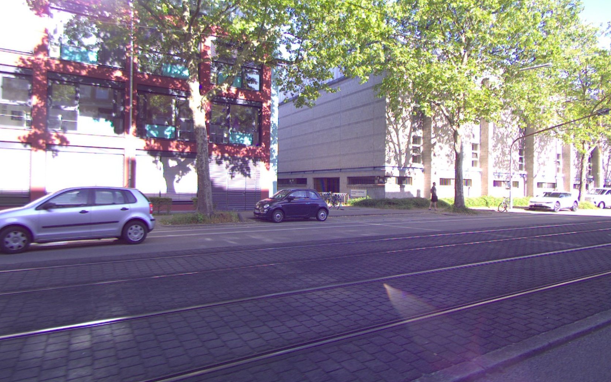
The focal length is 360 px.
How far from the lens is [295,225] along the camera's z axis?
13.9m

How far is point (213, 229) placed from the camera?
40.2 feet

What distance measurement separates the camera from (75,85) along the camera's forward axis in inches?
658

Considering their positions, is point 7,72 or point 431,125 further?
point 431,125

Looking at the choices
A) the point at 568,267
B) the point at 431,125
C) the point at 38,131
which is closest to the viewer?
the point at 568,267

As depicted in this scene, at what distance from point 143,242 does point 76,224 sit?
5.08ft

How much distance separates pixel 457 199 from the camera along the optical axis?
24013mm

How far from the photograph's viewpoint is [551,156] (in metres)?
40.3

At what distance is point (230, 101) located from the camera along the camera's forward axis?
20846 mm

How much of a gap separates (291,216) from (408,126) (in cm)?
1517

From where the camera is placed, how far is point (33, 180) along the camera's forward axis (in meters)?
15.8

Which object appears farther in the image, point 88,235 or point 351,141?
point 351,141

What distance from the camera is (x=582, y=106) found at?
99.2 ft

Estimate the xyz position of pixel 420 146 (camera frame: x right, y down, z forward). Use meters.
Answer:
(9.21, -3.40, 29.26)

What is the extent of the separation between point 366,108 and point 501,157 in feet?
51.9

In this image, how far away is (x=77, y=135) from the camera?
54.5 ft

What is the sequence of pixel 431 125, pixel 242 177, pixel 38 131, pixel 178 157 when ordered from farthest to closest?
1. pixel 431 125
2. pixel 242 177
3. pixel 178 157
4. pixel 38 131

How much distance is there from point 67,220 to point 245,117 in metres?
19.2

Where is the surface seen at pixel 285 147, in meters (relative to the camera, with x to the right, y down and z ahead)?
(-2.23, -4.61, 39.66)

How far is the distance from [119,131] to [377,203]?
17.5 m

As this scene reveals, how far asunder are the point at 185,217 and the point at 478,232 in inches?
412

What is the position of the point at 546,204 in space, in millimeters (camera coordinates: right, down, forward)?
(18125, 972, 27898)

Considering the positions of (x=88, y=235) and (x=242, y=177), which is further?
(x=242, y=177)
